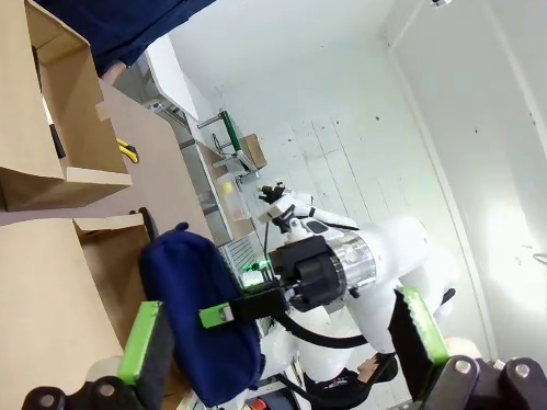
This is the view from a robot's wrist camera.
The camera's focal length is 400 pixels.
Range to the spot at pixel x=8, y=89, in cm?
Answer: 27.2 centimetres
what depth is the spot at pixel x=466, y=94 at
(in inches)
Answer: 105.7 inches
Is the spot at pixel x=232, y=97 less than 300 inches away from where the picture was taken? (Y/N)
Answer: Y
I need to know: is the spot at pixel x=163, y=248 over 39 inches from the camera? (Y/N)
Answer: N
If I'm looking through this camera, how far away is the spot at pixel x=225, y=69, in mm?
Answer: 3176 millimetres
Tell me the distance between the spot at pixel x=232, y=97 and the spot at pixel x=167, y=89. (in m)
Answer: 2.088 metres
